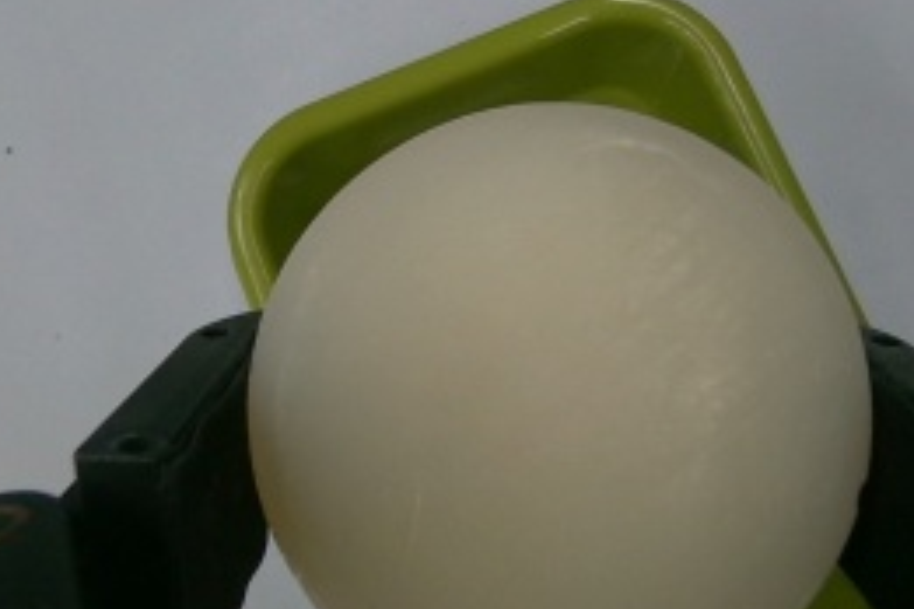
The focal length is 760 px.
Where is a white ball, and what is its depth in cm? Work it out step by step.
Pixel: (562, 383)
Endpoints: (250, 411), (866, 411)
Span in the image = 866 - 250 = 616 px
Actual span ≈ 6.3 cm
Depth = focal length · actual span / span in the image = 760 · 6.3 / 616 = 7.8 cm
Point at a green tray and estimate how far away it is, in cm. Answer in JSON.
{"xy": [618, 47], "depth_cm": 13.6}
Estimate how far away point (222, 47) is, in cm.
17.8
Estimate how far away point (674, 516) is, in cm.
7.1
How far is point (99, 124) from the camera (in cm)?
17.7
